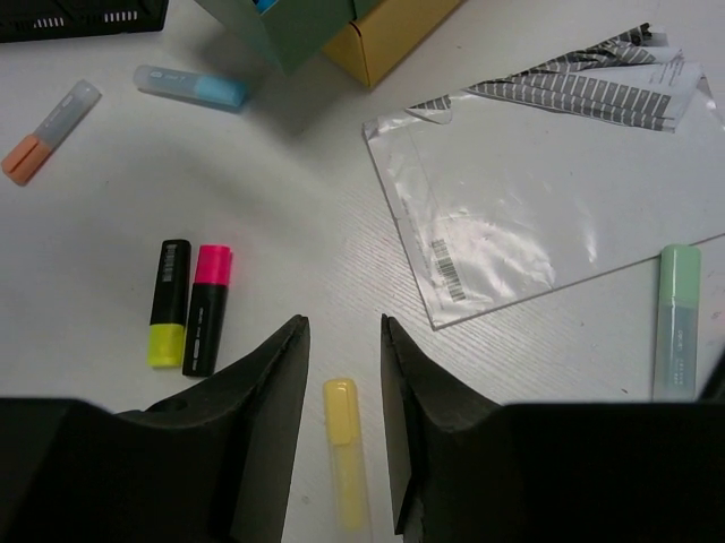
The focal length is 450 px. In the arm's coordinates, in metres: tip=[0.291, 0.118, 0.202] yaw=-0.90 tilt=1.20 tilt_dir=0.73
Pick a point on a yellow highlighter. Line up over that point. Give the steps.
Yellow highlighter: at (341, 390)
Going straight down, the gripper lands at: (388, 377)
Gap right in the image ≈ -0.033 m
Gap up in the image ≈ -0.011 m
Image right, in the arm's axes = (cos(yaw), sin(yaw)) = (cos(-0.90), sin(-0.90)) = (0.622, -0.783)
Image up, in the arm's axes = (-sin(yaw), cos(yaw)) = (0.783, 0.622)
Move = gap right × image right + gap up × image up = -0.033 × (0.622, -0.783) + (-0.011) × (0.783, 0.622) = (-0.029, 0.019) m
Target = tip + move = (0.291, 0.118) + (-0.029, 0.019) = (0.262, 0.137) m
Length of the move = √((-0.029)² + 0.019²) = 0.035 m
Lined up already (within 0.02 m)? 0.035 ≥ 0.02, so no
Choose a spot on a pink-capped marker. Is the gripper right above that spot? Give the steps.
Pink-capped marker: at (210, 289)
Going straight down, the gripper lands at: (388, 377)
Gap right in the image ≈ -0.139 m
Gap up in the image ≈ 0.067 m
Image right, in the arm's axes = (cos(yaw), sin(yaw)) = (cos(-0.90), sin(-0.90)) = (0.622, -0.783)
Image up, in the arm's axes = (-sin(yaw), cos(yaw)) = (0.783, 0.622)
Move = gap right × image right + gap up × image up = -0.139 × (0.622, -0.783) + 0.067 × (0.783, 0.622) = (-0.034, 0.151) m
Target = tip + move = (0.291, 0.118) + (-0.034, 0.151) = (0.257, 0.269) m
Length of the move = √((-0.034)² + 0.151²) = 0.155 m
Lined up (within 0.02 m)? 0.155 ≥ 0.02, so no
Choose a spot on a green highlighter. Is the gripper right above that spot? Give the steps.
Green highlighter: at (675, 356)
Going straight down, the gripper lands at: (388, 377)
Gap right in the image ≈ 0.193 m
Gap up in the image ≈ 0.012 m
Image right, in the arm's axes = (cos(yaw), sin(yaw)) = (cos(-0.90), sin(-0.90)) = (0.622, -0.783)
Image up, in the arm's axes = (-sin(yaw), cos(yaw)) = (0.783, 0.622)
Move = gap right × image right + gap up × image up = 0.193 × (0.622, -0.783) + 0.012 × (0.783, 0.622) = (0.129, -0.144) m
Target = tip + move = (0.291, 0.118) + (0.129, -0.144) = (0.420, -0.026) m
Length of the move = √(0.129² + (-0.144)²) = 0.193 m
Lined up (within 0.02 m)? 0.193 ≥ 0.02, so no
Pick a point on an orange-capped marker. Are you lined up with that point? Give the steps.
Orange-capped marker: at (26, 158)
Going straight down, the gripper lands at: (388, 377)
Gap right in the image ≈ -0.340 m
Gap up in the image ≈ 0.200 m
Image right, in the arm's axes = (cos(yaw), sin(yaw)) = (cos(-0.90), sin(-0.90)) = (0.622, -0.783)
Image up, in the arm's axes = (-sin(yaw), cos(yaw)) = (0.783, 0.622)
Move = gap right × image right + gap up × image up = -0.340 × (0.622, -0.783) + 0.200 × (0.783, 0.622) = (-0.055, 0.391) m
Target = tip + move = (0.291, 0.118) + (-0.055, 0.391) = (0.236, 0.509) m
Length of the move = √((-0.055)² + 0.391²) = 0.395 m
Lined up (within 0.02 m)? 0.395 ≥ 0.02, so no
